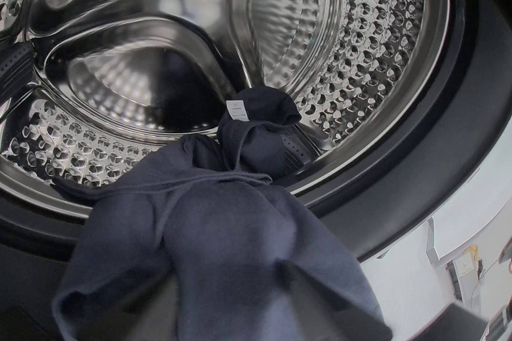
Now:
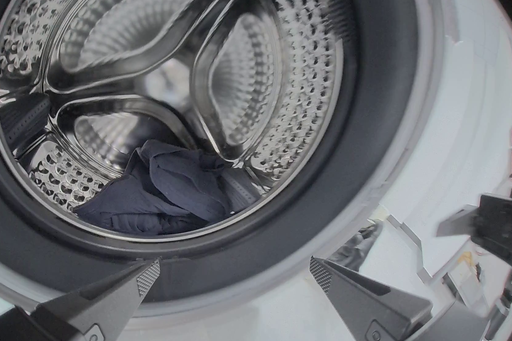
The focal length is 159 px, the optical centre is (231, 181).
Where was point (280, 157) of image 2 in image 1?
[334, 108]
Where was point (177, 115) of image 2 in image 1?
[204, 39]
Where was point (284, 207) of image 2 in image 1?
[381, 172]
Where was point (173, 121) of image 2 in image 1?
[198, 49]
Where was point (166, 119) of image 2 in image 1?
[189, 48]
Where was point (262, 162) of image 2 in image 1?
[310, 111]
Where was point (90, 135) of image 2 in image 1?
[90, 84]
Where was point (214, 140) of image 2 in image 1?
[252, 79]
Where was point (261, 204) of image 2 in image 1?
[345, 165]
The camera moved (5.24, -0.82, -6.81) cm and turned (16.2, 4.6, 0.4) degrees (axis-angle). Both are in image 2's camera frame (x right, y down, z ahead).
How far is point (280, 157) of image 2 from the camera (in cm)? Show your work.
Same point in image 1: (334, 108)
Lens distortion: too large to triangulate
Depth: about 33.5 cm
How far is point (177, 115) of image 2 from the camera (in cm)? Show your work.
Same point in image 1: (204, 39)
Lens distortion: too large to triangulate
Depth: about 28.9 cm
